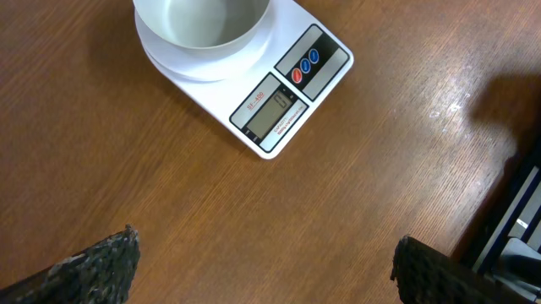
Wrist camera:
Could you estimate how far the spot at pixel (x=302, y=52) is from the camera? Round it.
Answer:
29 centimetres
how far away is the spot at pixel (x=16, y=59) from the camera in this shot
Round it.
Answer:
30 centimetres
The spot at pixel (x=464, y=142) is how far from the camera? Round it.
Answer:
31 centimetres
